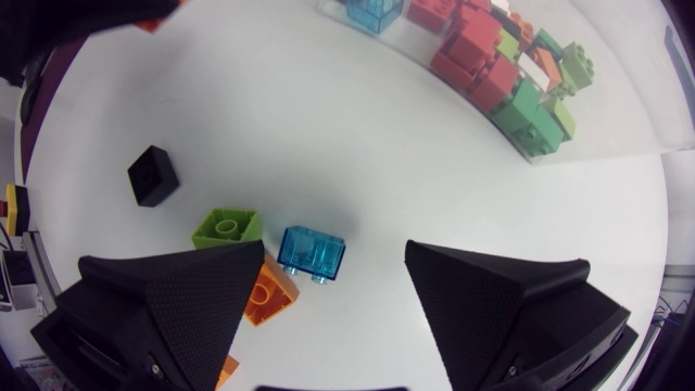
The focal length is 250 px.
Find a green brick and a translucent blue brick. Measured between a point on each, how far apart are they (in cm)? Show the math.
Green brick: pixel (513, 117), depth ~ 13.3 cm
Translucent blue brick: pixel (312, 250), depth ~ 11.9 cm
Difference across the image ~ 15.4 cm
Depth difference = 13.3 - 11.9 = 1.4 cm
Straight-line distance = sqrt(difference across the image**2 + depth difference**2) = sqrt(15.4**2 + 1.4**2) = 15.5 cm
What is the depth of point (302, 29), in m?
0.17
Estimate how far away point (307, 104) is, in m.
0.16
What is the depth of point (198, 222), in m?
0.15
